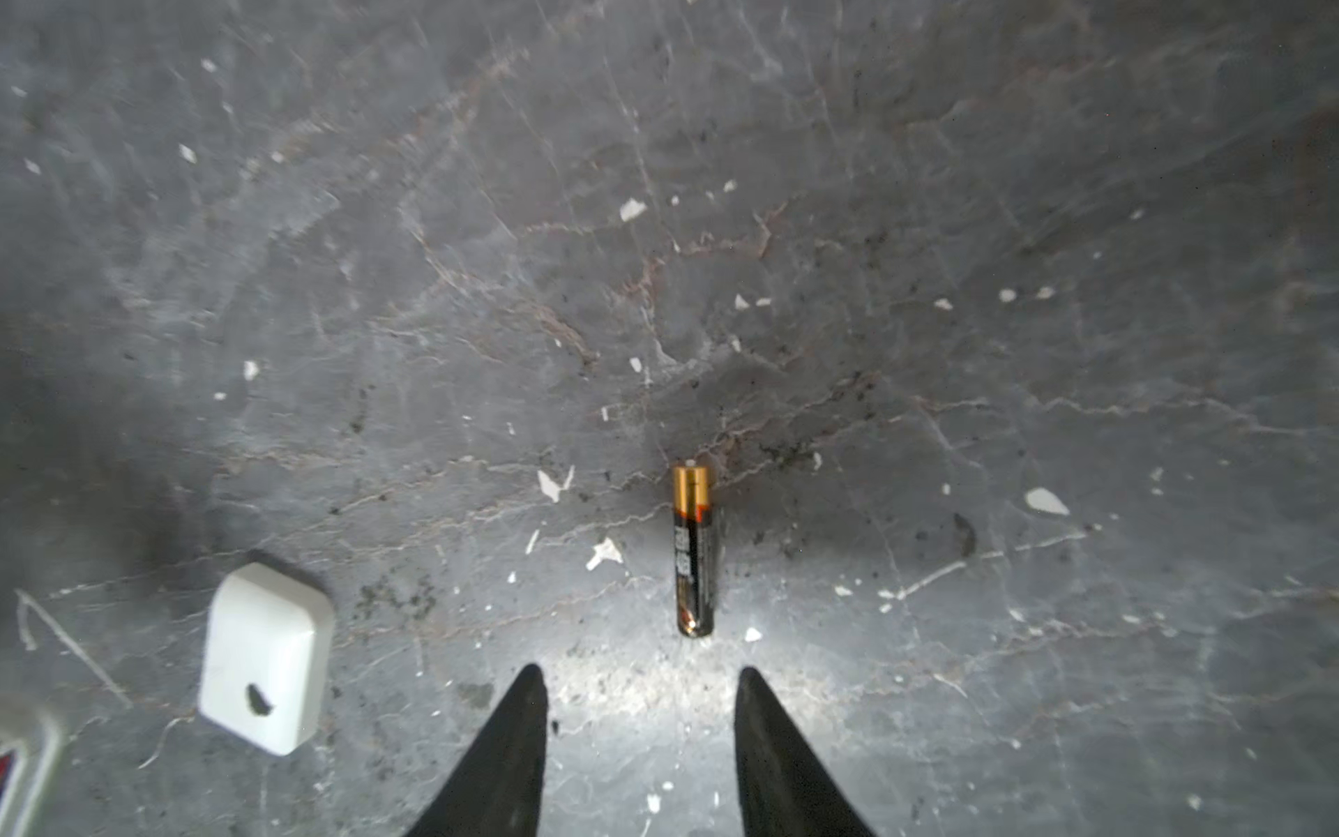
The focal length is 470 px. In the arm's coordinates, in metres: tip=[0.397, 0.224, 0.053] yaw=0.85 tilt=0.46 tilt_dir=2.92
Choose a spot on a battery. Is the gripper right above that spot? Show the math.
Battery: at (694, 547)
Spot straight below the gripper: (669, 597)
Gap right in the image ~ 0.009 m
Gap up in the image ~ 0.017 m
Image right, in the arm's axes = (cos(yaw), sin(yaw)) = (cos(0.85), sin(0.85)) = (0.660, 0.751)
Image up, in the arm's axes = (-sin(yaw), cos(yaw)) = (-0.751, 0.660)
Move = gap right * image right + gap up * image up = 0.009 * (0.660, 0.751) + 0.017 * (-0.751, 0.660) = (-0.007, 0.018) m
Target = tip + move = (0.397, 0.224) + (-0.007, 0.018) = (0.390, 0.242) m
Distance to move = sqrt((-0.007)**2 + 0.018**2) = 0.019 m
Lined up (within 0.02 m)? 0.019 < 0.02, so yes
